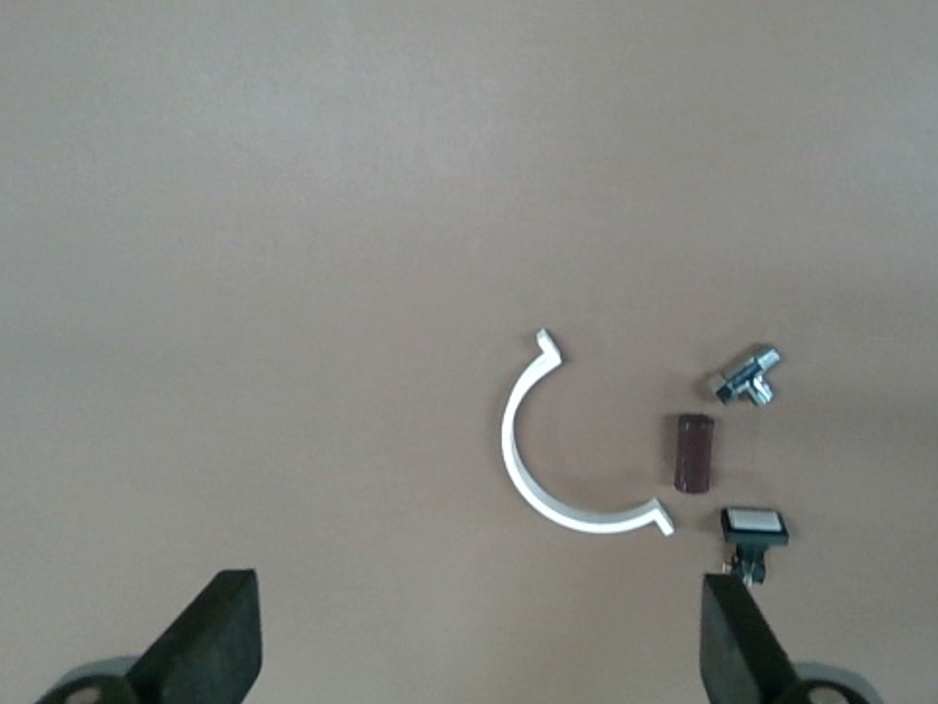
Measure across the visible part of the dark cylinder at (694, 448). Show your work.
Physical span ≈ 6.4 cm
Endpoints: (691, 493), (697, 416)
Apparent span = √((697 − 691)² + (493 − 416)²) = 77 px
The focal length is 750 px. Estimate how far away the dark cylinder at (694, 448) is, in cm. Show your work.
Depth = focal length × physical span / apparent span = 750 × 6.4 / 77 = 62.3 cm
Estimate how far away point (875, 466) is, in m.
0.621
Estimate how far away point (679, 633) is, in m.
0.667
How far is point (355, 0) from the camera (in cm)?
58.8
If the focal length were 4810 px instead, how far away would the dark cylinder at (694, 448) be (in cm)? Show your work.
Depth = focal length × physical span / apparent span = 4810 × 6.4 / 77 = 399.8 cm
